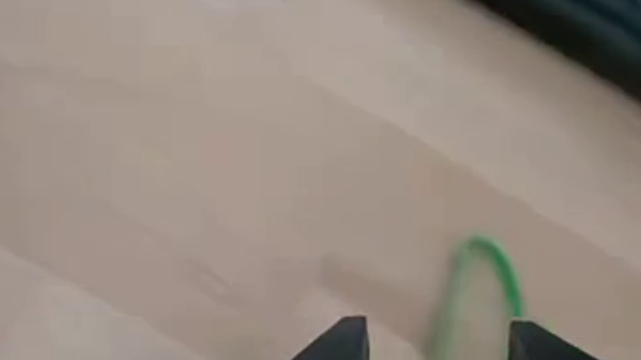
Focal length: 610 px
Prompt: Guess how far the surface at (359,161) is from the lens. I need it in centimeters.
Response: 20.2

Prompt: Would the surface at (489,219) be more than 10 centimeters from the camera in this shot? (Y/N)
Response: Y

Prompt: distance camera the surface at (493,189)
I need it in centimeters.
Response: 20.4

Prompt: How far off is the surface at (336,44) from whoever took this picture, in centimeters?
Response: 21.8

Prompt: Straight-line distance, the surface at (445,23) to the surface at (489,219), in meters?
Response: 0.076

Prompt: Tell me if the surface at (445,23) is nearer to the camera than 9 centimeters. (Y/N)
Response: N

